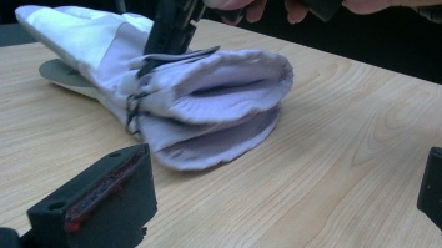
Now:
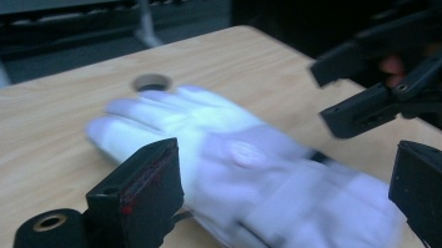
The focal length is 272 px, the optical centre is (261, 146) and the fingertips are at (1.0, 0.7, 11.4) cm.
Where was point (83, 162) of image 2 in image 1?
[25, 87]
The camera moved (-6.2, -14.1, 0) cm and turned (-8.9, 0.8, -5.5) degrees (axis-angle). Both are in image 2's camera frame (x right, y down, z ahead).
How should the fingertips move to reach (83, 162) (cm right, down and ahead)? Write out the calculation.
Same point in image 1: (25, 87)
Lens distortion: small
Corrected for the turn = (25, 87) rotated by (8.9, -0.8, 5.5) degrees = (14, 15)
Disparity in y = 15 - 162 = -147 px
Pixels from centre = 15 - 146 = -131 px
Depth = (focal length × move down - pixels from centre × move ahead) / disparity = (272 × (-14.1) - (-131) × 0) / (-147) = (-3835.2 - 0) / (-147) = -3835.2 / (-147) = 26.1 cm
Right of the camera ≈ -17.3 cm
Down from the camera ≈ 1.6 cm
Offset = (right, down, depth) - fingertips = (-17.3, 1.6, 26.1) - (1.0, 0.7, 11.4) = (-18.3, 0.9, 14.7) cm
Would closing now pinch that exact spot? no
